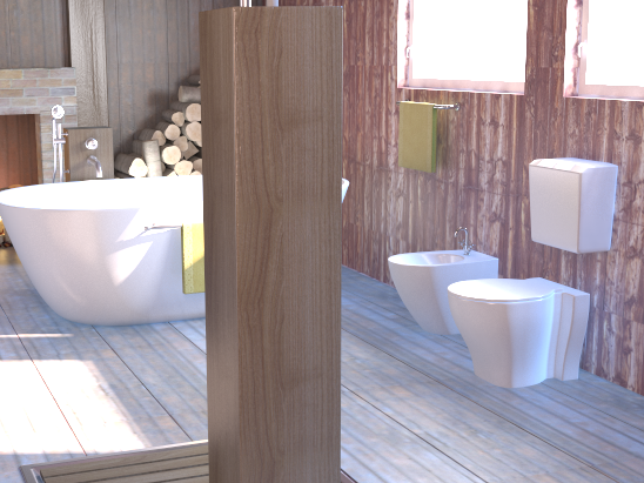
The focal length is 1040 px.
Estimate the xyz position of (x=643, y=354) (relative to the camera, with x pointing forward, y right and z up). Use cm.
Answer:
(430, 127, -45)

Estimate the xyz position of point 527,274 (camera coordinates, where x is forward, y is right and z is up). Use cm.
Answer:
(500, 95, -15)

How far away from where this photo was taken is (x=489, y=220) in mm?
5263

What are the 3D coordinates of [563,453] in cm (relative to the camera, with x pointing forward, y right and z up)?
(370, 83, -73)

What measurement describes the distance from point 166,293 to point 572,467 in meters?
2.38

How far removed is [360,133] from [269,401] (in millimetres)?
4272

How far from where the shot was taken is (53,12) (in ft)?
24.0

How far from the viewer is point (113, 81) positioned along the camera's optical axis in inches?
298

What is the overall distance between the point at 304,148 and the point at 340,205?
0.52 ft

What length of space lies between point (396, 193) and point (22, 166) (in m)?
3.80

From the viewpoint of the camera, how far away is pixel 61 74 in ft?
23.7

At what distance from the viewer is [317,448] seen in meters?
2.49

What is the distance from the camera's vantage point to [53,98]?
23.7 ft

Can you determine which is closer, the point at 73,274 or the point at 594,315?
the point at 594,315

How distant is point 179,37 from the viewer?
304 inches

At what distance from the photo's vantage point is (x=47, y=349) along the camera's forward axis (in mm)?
4883

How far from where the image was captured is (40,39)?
288 inches

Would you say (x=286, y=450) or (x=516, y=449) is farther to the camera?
(x=516, y=449)

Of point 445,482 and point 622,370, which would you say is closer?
point 445,482

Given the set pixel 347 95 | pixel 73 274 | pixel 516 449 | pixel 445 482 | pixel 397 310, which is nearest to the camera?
pixel 445 482

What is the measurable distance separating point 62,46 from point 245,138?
5.50m

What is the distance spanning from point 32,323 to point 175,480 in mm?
2252

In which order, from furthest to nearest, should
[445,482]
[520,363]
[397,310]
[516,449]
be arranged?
[397,310] → [520,363] → [516,449] → [445,482]
